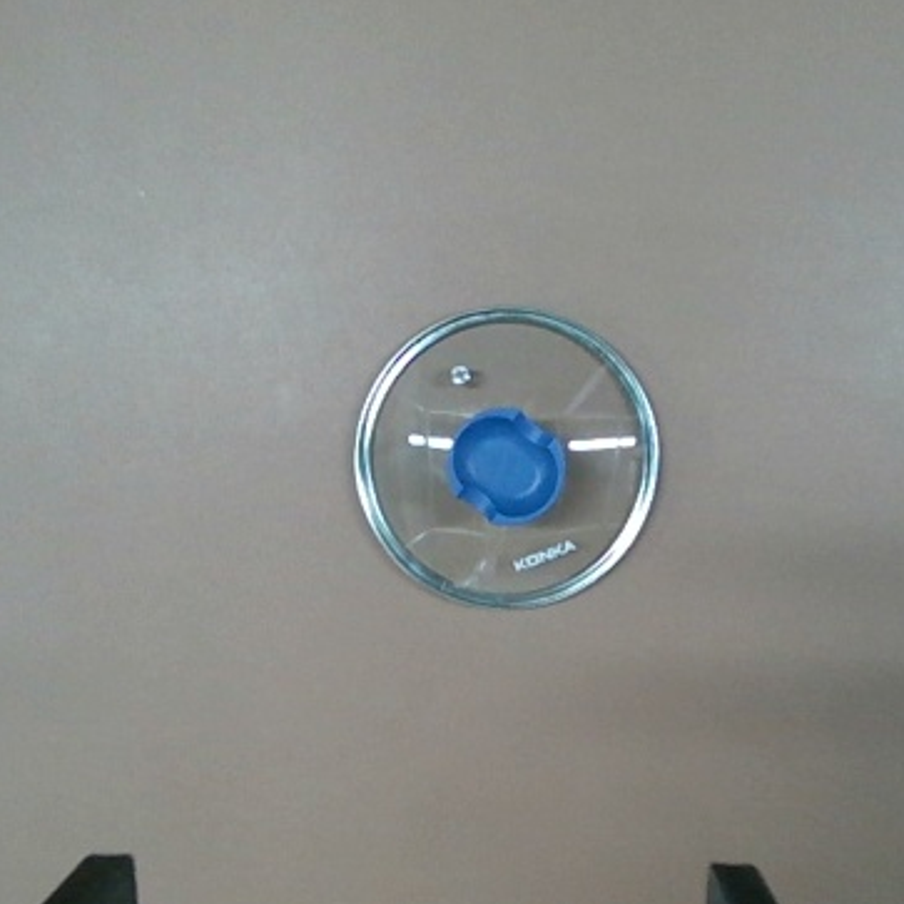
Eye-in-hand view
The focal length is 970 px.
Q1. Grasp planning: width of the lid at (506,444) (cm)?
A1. Approximately 17.5 cm.

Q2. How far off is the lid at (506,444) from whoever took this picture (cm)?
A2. Somewhere near 50.6 cm.

